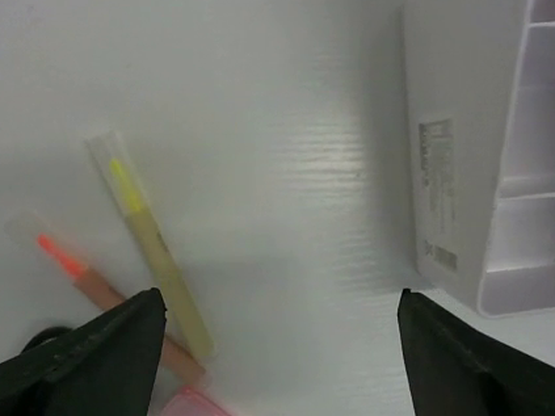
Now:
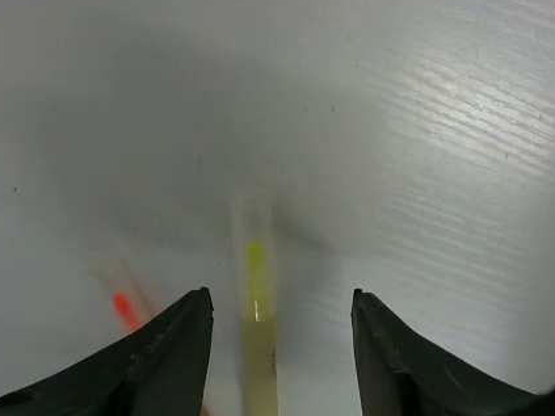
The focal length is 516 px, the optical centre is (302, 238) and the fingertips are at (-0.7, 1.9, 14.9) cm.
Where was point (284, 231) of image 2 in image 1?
[132, 146]
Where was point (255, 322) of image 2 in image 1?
[135, 213]
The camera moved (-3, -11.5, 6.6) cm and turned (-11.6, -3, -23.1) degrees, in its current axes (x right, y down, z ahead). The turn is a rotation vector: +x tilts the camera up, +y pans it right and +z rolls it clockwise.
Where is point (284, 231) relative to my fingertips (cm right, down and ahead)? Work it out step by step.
In image 1: (132, 146)
Lens distortion: small
Without the rotation = (132, 146) rotated by (11.6, 3, 23.1) degrees = (224, -22)
Parallax in y = -22 - 231 = -253 px
Pixels from centre = -22 - 238 = -260 px
Depth = (focal length * move down - pixels from centre * move ahead) / parallax = (516 * (-11.5) - (-260) * 6.6) / (-253) = (-5934 - (-1716)) / (-253) = -4218 / (-253) = 16.7 cm
Right of the camera = (x - centre x) * depth / focal length = (284 - 302) * 16.7 / 516 = -0.6 cm
Down from the camera = (y - centre y) * depth / focal length = (231 - 238) * 16.7 / 516 = -0.2 cm
From the fingertips = (right, down, depth) - fingertips = (-0.6, -0.2, 16.7) - (-0.7, 1.9, 14.9) = (0.1, -2.1, 1.8) cm
Is that point where the fingertips would close? no
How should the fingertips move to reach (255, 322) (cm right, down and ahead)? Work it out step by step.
In image 1: (135, 213)
Lens distortion: small
Without the rotation = (135, 213) rotated by (11.6, 3, 23.1) degrees = (202, 49)
Parallax in y = 49 - 322 = -273 px
Pixels from centre = 49 - 238 = -189 px
Depth = (focal length * move down - pixels from centre * move ahead) / parallax = (516 * (-11.5) - (-189) * 6.6) / (-273) = (-5934 - (-1247.4)) / (-273) = -4686.6 / (-273) = 17.2 cm
Right of the camera = (x - centre x) * depth / focal length = (255 - 302) * 17.2 / 516 = -1.6 cm
Down from the camera = (y - centre y) * depth / focal length = (322 - 238) * 17.2 / 516 = 2.8 cm
From the fingertips = (right, down, depth) - fingertips = (-1.6, 2.8, 17.2) - (-0.7, 1.9, 14.9) = (-0.9, 0.9, 2.3) cm
Is that point where the fingertips would close? no
